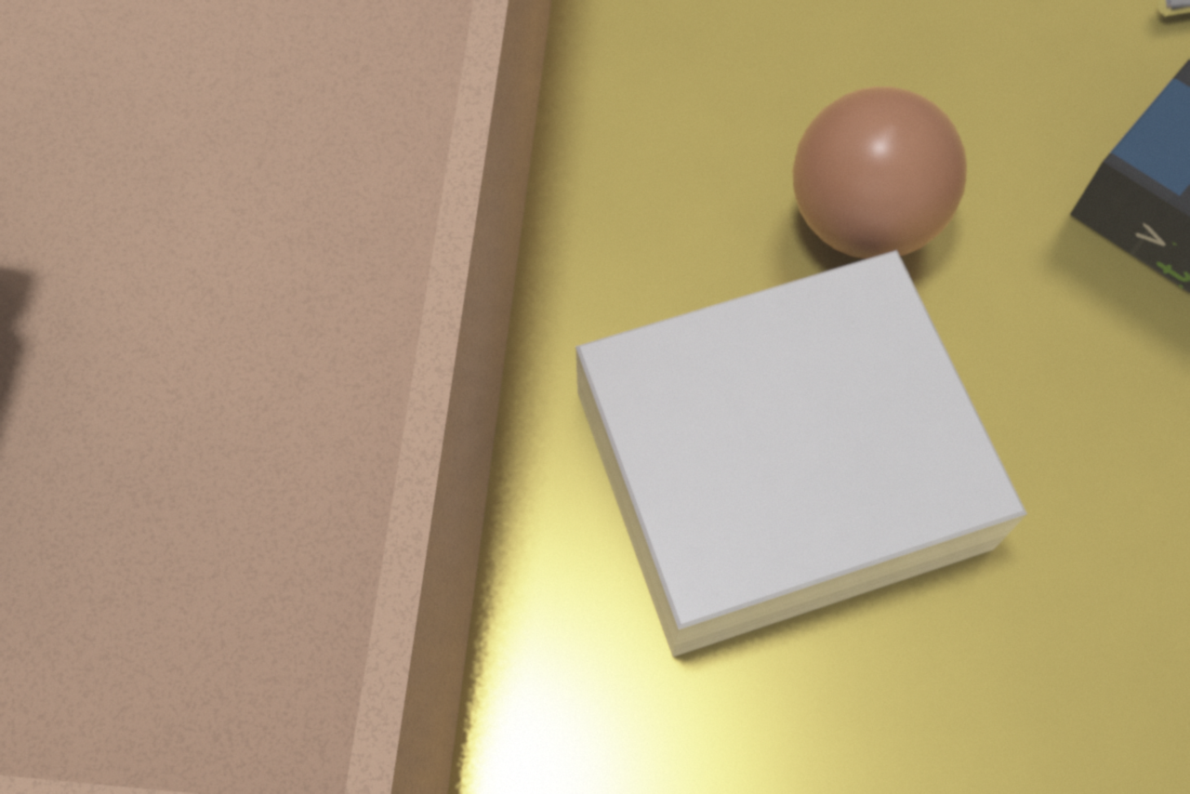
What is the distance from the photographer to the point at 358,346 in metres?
0.325

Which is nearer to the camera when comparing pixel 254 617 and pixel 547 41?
pixel 254 617

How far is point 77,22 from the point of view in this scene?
367mm

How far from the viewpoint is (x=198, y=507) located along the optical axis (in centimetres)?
30.8

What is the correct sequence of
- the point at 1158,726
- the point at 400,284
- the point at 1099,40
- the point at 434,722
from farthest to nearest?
1. the point at 1099,40
2. the point at 400,284
3. the point at 1158,726
4. the point at 434,722

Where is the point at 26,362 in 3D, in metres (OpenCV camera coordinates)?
(-0.143, -0.009, 0.324)

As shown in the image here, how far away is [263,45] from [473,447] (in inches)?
6.05

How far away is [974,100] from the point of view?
359 mm

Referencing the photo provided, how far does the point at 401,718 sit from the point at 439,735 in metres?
0.049

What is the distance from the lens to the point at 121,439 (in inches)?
12.40

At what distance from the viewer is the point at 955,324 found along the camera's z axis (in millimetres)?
330

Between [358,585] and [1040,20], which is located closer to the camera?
[358,585]

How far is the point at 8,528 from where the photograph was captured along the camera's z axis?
1.003ft

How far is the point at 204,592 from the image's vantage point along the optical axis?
0.982ft

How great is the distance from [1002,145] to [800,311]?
0.096m

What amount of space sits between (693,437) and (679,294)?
59mm

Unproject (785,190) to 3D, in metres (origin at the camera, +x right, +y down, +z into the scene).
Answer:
(0.051, -0.056, 0.347)
